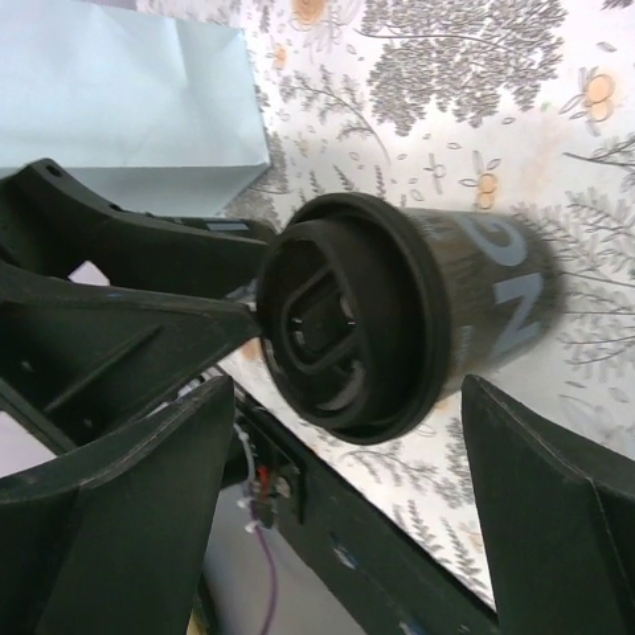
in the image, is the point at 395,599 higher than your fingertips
no
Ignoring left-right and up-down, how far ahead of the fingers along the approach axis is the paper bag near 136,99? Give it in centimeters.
26.1
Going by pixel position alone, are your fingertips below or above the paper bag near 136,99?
below
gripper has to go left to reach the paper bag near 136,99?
yes
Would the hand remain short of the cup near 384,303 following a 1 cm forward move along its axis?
yes
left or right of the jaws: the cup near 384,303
right
